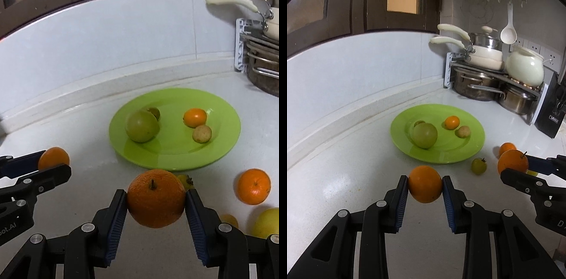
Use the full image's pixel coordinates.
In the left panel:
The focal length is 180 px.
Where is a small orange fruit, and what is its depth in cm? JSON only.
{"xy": [195, 117], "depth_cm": 27.6}
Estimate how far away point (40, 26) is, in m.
0.276
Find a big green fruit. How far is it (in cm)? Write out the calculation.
Location: (142, 125)
Opposite edges: (127, 135), (155, 118)
Size in pixels = sqrt((155 - 127)**2 + (135 - 118)**2) = 33 px
True size ~ 4.9 cm
Distance from the camera = focal length * true size / size in pixels = 180 * 4.9 / 33 = 26.7 cm
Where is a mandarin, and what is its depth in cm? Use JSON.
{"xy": [254, 186], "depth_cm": 16.9}
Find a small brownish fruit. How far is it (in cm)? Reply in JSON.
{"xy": [202, 133], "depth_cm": 25.1}
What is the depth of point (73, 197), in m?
0.224
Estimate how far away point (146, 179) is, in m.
0.110
